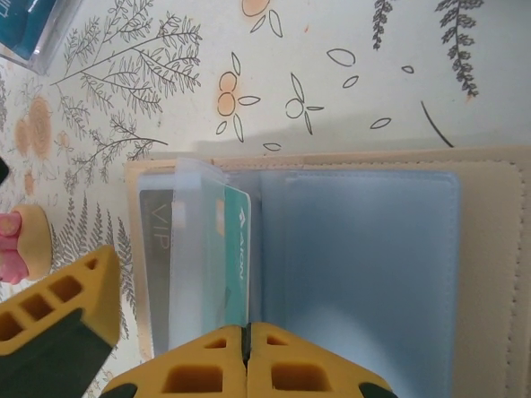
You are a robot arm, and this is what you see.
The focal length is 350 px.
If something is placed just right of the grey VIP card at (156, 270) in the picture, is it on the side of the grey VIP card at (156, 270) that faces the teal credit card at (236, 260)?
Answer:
Yes
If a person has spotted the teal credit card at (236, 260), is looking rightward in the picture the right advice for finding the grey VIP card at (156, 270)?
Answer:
No
